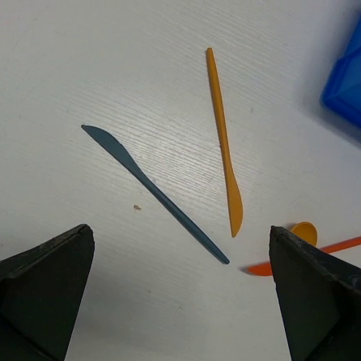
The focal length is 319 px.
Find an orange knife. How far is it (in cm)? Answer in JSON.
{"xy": [223, 142], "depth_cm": 31.6}
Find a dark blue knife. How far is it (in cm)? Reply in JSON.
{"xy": [153, 193], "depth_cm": 30.0}
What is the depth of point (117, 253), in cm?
29.2
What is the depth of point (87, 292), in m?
0.28
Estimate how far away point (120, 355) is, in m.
0.29
